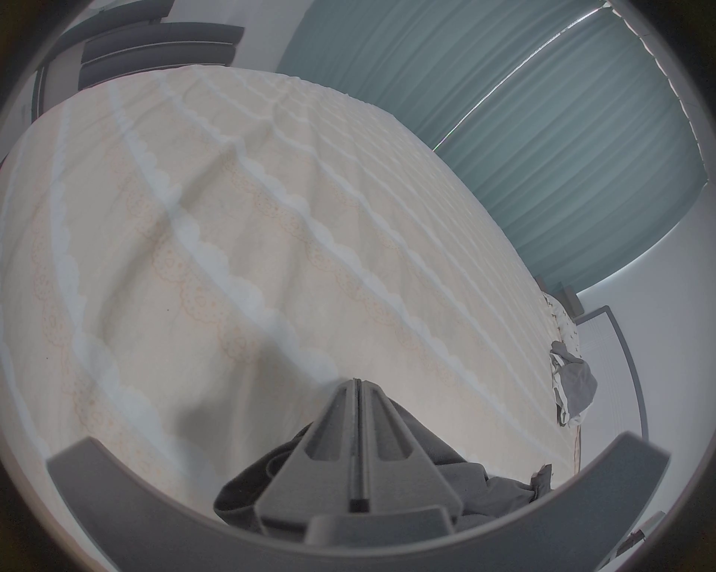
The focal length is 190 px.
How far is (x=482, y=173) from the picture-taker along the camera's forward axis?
42.19 inches

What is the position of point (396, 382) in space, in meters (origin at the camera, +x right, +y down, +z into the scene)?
(0.027, 0.065, 0.121)

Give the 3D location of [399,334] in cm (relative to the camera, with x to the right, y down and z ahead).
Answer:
(3.2, 3.7, 14.1)

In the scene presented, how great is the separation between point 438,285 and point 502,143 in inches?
56.01

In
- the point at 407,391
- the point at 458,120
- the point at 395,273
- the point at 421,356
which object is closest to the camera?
the point at 407,391

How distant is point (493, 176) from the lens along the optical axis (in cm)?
104.3

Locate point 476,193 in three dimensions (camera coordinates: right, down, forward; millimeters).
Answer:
(858, -671, 1179)

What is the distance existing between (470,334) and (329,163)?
0.256m

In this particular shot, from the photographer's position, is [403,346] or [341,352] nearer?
[341,352]

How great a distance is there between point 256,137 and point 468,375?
32.3 cm

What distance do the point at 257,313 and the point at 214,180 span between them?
0.104 m

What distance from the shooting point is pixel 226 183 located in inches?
4.49

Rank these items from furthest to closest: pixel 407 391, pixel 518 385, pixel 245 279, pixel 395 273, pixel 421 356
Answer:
pixel 518 385 > pixel 395 273 > pixel 421 356 > pixel 407 391 > pixel 245 279

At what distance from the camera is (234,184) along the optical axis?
0.117m

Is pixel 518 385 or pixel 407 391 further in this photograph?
pixel 518 385

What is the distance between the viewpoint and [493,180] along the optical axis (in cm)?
106.1

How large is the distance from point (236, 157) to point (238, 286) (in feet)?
0.394

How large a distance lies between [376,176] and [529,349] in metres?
0.474

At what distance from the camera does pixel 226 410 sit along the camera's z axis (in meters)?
0.066

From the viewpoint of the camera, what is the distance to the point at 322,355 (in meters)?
0.103

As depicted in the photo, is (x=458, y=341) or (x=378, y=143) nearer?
(x=458, y=341)

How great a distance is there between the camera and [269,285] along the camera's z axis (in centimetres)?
10.3

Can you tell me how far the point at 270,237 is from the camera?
0.117 m
